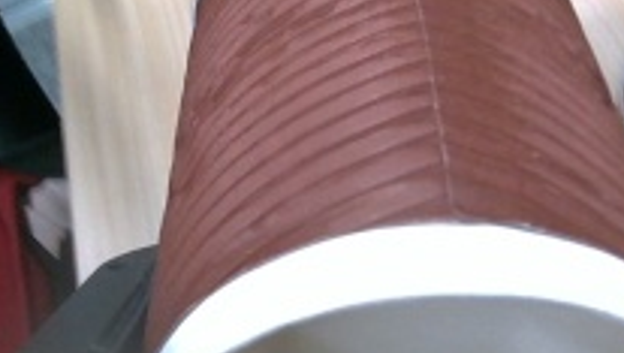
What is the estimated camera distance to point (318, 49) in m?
0.08

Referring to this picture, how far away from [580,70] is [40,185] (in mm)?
341

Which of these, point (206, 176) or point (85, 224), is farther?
point (85, 224)

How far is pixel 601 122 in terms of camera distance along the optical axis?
0.244 feet

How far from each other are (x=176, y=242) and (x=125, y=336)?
12 mm

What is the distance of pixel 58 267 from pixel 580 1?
0.27 m

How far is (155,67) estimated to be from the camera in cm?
27.9

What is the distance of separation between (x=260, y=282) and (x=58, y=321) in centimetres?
3.2

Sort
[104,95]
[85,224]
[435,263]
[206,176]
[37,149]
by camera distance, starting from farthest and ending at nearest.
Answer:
[37,149] > [104,95] > [85,224] > [206,176] > [435,263]

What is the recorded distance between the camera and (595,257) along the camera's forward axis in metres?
0.06

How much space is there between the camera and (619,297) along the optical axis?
0.06m

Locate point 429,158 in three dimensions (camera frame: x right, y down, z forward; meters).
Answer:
(0.011, -0.002, 0.061)

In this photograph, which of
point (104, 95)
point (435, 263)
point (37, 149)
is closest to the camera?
point (435, 263)

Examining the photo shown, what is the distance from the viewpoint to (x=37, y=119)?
516mm

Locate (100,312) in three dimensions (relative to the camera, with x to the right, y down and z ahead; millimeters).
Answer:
(-25, 16, 78)

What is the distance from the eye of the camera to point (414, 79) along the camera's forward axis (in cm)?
6.9

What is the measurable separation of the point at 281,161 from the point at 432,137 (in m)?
0.01

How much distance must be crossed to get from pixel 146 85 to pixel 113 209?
56 mm

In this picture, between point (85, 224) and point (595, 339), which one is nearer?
point (595, 339)

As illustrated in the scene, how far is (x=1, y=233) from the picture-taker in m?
0.32

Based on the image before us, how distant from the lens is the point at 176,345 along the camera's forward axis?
0.06 metres

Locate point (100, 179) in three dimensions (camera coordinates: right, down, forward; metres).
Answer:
(-0.081, 0.002, 0.257)

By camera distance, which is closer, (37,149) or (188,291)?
(188,291)
